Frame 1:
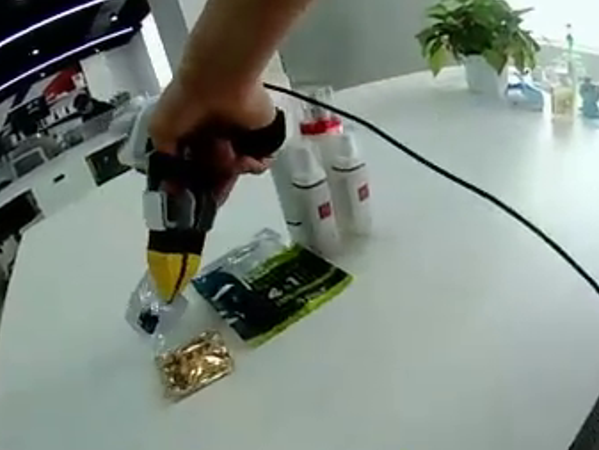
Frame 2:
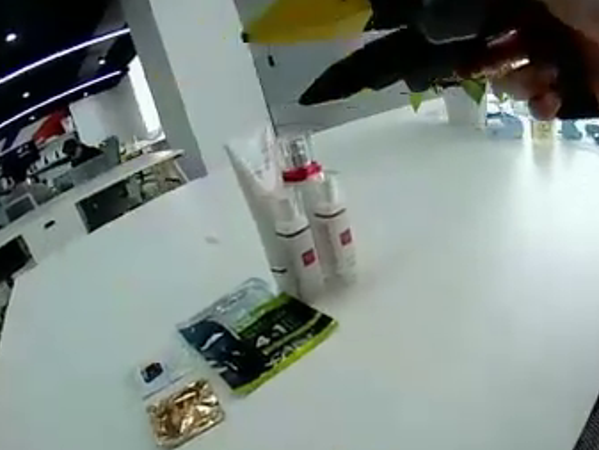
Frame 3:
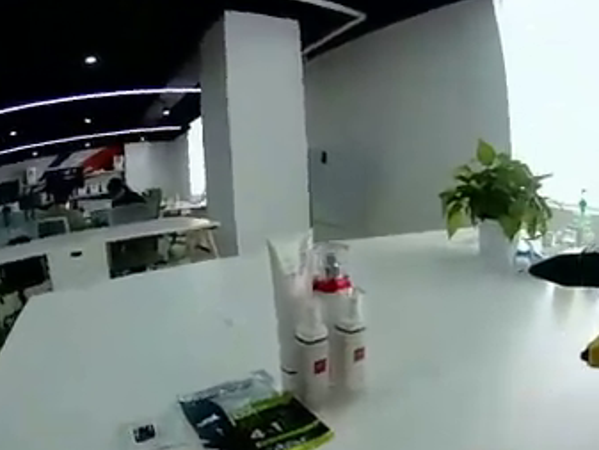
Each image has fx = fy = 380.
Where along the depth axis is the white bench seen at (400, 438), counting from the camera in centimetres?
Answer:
30.9 cm
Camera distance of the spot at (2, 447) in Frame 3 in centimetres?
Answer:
26.2 cm
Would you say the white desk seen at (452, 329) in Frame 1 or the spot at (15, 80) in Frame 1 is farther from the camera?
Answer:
The spot at (15, 80) in Frame 1
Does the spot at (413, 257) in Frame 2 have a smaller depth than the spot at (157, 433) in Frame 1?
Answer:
No
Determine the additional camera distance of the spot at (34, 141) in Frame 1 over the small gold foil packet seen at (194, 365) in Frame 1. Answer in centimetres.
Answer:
252.9 cm
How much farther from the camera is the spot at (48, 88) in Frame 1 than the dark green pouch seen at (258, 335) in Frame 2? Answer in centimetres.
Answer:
419.5 cm
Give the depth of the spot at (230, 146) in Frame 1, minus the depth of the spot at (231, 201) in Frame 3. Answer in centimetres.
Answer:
-254.7 cm
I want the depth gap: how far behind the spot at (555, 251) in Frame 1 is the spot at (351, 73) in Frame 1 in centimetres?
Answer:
283.3 cm
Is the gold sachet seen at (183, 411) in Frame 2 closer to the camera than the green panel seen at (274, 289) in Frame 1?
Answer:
Yes
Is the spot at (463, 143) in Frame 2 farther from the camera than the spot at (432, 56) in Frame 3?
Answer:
No
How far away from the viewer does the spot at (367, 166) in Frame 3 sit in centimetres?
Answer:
343.3 cm
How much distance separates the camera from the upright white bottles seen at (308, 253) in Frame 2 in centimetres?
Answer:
37.7 cm
